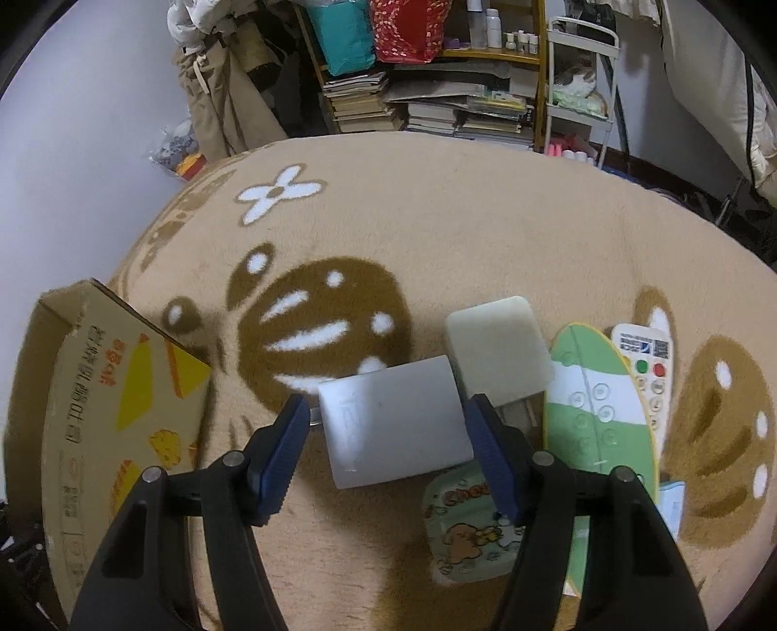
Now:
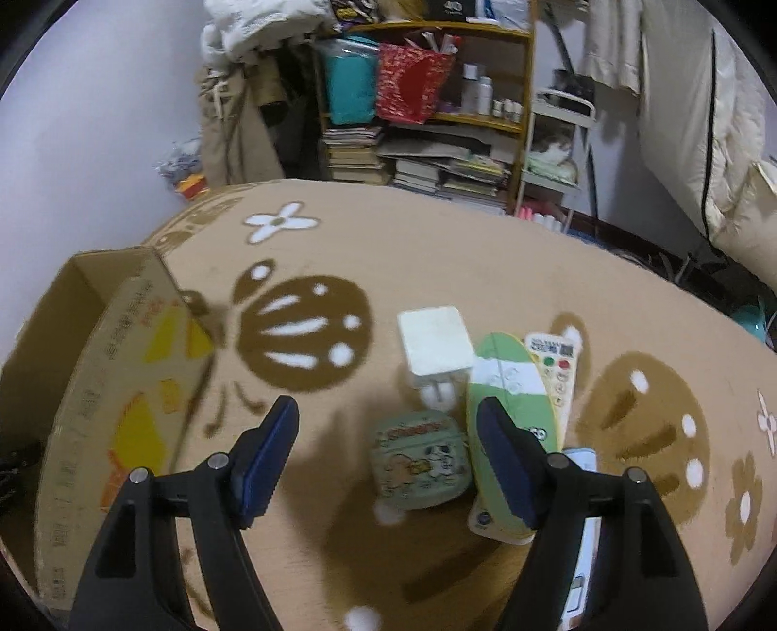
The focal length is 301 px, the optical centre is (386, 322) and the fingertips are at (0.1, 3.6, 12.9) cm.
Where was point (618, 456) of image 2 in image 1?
[699, 474]
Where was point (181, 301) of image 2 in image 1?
[153, 331]
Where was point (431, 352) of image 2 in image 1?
[495, 368]
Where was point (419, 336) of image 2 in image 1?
[477, 344]
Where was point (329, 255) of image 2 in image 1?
[340, 228]
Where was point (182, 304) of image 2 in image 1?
[157, 333]
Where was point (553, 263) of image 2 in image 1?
[617, 220]
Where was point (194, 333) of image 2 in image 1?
[180, 363]
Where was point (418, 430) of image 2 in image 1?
[483, 489]
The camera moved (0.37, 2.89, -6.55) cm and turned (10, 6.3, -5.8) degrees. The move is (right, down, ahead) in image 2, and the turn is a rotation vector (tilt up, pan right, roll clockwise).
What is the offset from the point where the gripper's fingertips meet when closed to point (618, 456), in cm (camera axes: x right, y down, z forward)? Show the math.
In image 1: (699, 474)
Lens distortion: too large to triangulate
Depth: about 14.8 cm
Right of the camera: about 16.3 cm
Down from the camera: about 9.4 cm
From the fingertips = (right, down, depth) - fingertips = (16.3, 9.4, 14.8) - (0.1, 3.6, 12.9) = (16.2, 5.8, 1.9) cm
Between the fingers? no
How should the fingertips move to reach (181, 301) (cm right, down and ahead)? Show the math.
In image 1: (153, 331)
Lens distortion: too large to triangulate
Depth: about 17.5 cm
Right of the camera: about -14.5 cm
Down from the camera: about -1.5 cm
From the fingertips = (right, down, depth) - fingertips = (-14.5, -1.5, 17.5) - (0.1, 3.6, 12.9) = (-14.6, -5.1, 4.6) cm
Between the fingers? no
